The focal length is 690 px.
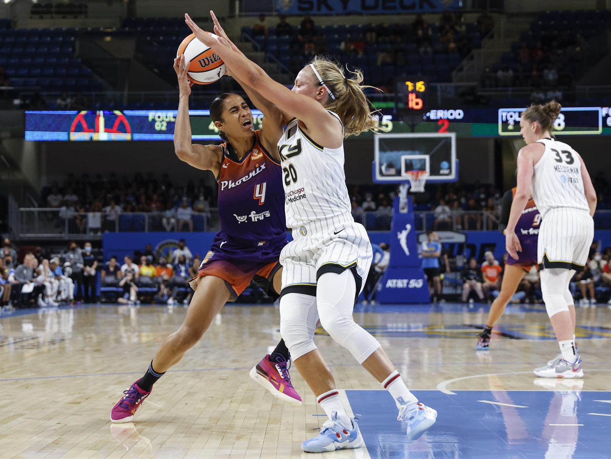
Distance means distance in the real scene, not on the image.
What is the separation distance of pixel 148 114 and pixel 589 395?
677 inches

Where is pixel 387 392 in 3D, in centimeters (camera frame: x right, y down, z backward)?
(56, 112, -477)

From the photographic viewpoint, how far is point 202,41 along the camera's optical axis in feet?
10.9

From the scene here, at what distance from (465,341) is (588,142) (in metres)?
20.1

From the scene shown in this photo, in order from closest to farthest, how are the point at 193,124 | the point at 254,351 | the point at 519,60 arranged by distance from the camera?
the point at 254,351
the point at 193,124
the point at 519,60

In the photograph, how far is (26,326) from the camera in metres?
10.5

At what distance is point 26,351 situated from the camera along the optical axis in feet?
23.9

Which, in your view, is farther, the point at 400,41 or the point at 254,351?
the point at 400,41

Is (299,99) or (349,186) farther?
(349,186)

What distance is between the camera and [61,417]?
404 centimetres

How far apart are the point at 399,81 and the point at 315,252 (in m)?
14.2

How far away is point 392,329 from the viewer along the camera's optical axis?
31.7ft

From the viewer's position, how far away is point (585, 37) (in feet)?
81.7

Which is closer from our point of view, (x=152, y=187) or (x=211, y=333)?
(x=211, y=333)

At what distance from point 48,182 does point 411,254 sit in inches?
627

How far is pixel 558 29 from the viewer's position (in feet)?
83.9

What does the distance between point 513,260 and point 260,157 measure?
141 inches

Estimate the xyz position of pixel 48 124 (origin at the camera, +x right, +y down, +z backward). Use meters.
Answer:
(-7.46, -3.03, -20.03)

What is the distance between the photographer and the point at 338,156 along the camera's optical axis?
11.4 ft

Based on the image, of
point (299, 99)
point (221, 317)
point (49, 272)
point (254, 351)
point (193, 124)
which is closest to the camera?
point (299, 99)

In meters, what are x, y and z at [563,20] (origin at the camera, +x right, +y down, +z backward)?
(9.57, -7.75, -25.96)

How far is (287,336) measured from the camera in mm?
3395

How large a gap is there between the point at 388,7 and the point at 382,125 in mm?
10769
